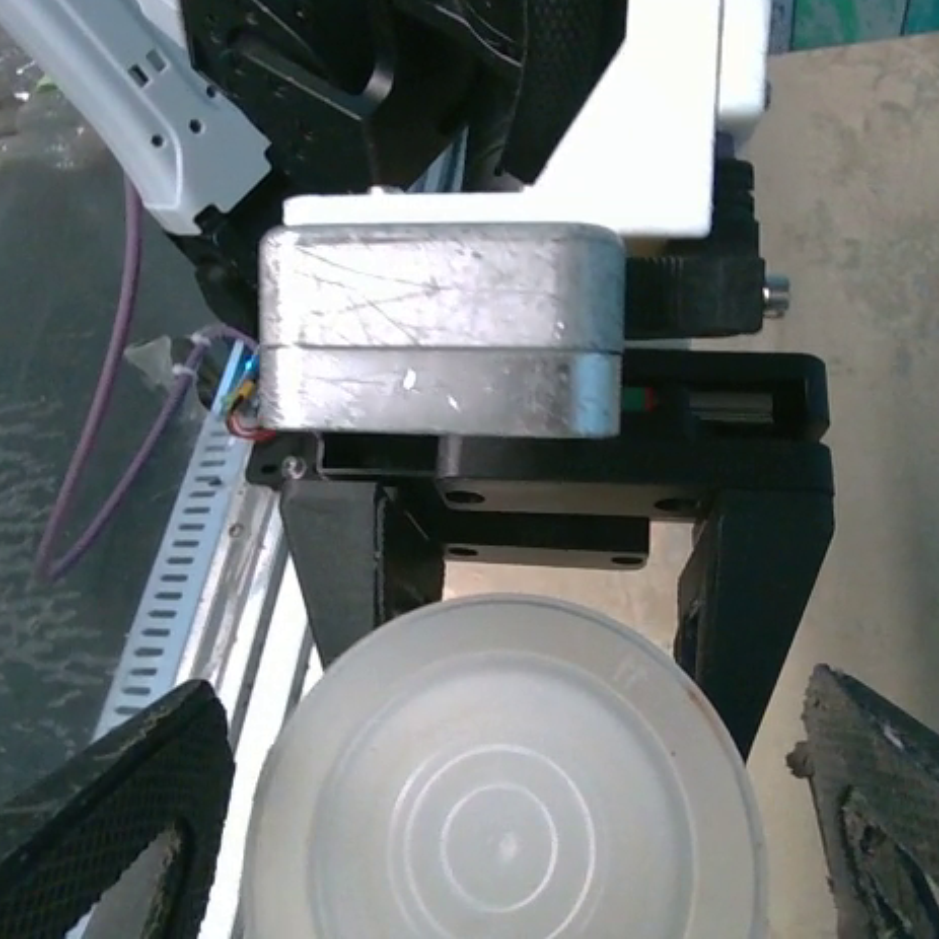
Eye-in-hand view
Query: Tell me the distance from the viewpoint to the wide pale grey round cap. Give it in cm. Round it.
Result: 9 centimetres.
